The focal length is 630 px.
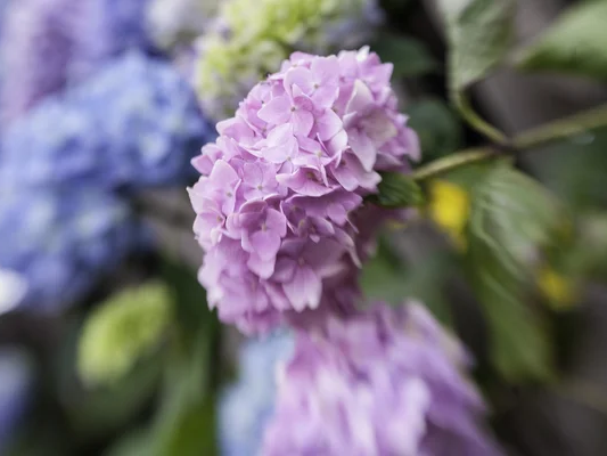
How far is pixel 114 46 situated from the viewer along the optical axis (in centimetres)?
33

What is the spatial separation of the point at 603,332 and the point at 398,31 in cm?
25

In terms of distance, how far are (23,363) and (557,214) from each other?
0.74m

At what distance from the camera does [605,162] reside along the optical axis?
1.20 feet

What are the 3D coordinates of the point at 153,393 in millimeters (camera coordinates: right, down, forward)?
(-147, 162, 610)

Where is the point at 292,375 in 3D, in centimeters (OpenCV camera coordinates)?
(0, 5, 22)

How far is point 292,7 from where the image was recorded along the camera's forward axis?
0.69 feet

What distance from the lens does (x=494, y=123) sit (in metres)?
0.36

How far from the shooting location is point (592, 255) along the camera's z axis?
1.16 ft

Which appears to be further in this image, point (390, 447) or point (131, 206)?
point (131, 206)

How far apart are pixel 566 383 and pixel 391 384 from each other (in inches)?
9.7

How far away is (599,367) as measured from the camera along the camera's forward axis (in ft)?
1.32

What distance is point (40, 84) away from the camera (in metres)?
0.39

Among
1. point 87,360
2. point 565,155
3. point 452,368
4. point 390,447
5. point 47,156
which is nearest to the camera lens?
point 390,447

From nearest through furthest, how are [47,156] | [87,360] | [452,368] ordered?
[452,368]
[47,156]
[87,360]

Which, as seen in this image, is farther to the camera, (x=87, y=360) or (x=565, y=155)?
(x=87, y=360)

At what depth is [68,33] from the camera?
39 cm

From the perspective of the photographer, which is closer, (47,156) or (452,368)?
(452,368)

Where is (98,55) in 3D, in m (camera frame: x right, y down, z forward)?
(-0.11, -0.09, 0.34)

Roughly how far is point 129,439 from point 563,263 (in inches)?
14.6

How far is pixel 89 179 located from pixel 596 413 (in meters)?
0.34

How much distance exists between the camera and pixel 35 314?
2.62 ft

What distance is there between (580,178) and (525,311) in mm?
143
